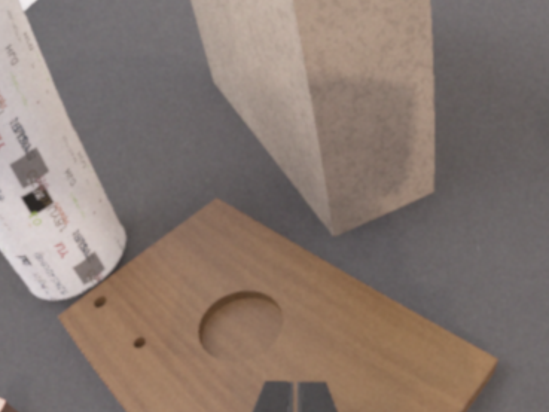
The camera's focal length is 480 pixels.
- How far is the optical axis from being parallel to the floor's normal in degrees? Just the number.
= 51
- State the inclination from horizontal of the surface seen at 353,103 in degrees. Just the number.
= 90
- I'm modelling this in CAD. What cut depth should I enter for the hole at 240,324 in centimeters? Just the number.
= 0.4
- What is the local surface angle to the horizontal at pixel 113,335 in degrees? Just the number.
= 0
